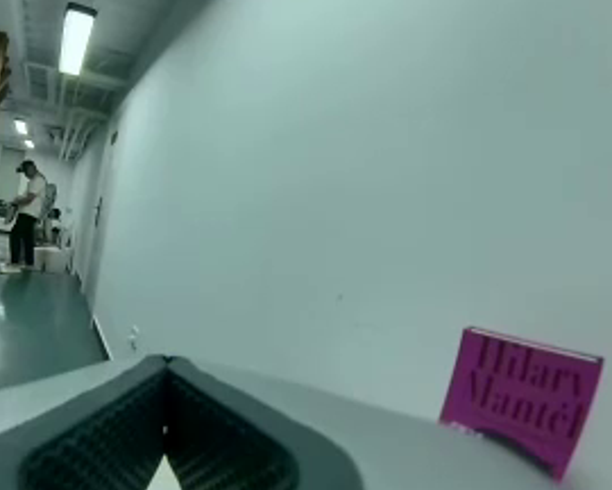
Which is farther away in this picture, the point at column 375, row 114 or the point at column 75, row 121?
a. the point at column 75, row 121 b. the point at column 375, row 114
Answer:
a
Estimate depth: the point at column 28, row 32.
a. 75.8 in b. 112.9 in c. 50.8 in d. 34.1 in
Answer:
a
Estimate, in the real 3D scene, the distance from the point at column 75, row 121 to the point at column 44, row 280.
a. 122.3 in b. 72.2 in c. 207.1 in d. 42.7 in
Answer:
b
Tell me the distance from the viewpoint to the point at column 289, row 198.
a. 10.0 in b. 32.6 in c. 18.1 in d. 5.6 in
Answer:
b
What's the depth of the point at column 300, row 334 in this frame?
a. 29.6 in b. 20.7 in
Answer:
a
